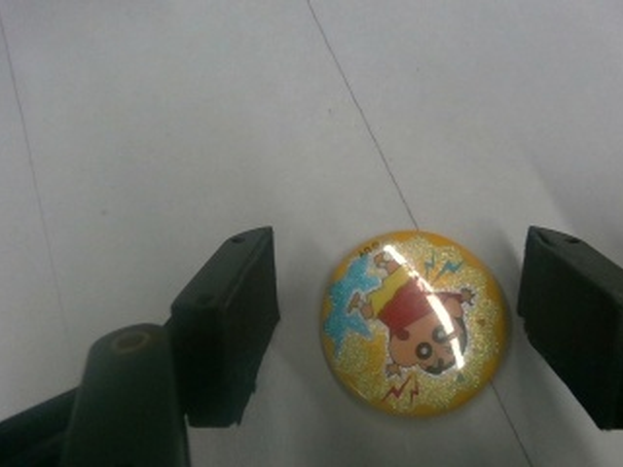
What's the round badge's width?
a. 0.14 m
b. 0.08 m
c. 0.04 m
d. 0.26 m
c
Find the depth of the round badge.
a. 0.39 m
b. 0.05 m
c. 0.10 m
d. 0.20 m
c
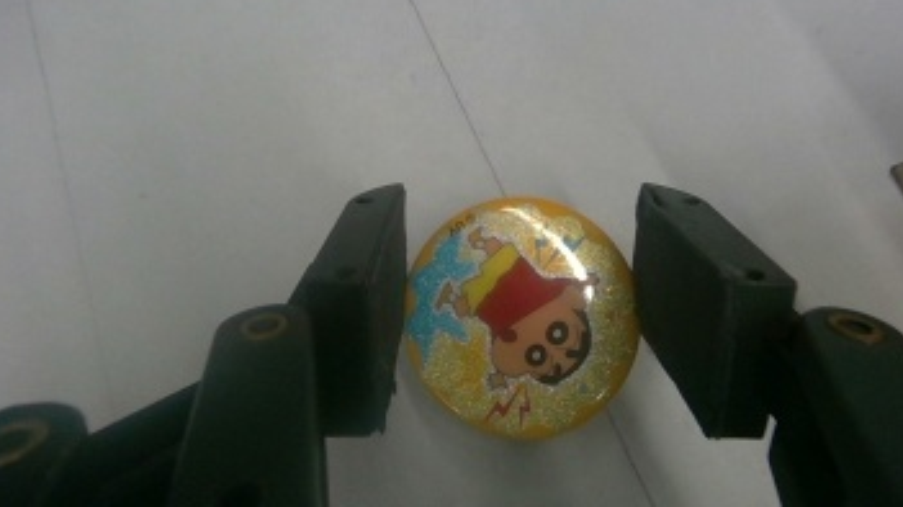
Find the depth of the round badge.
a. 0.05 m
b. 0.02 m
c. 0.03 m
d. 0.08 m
d
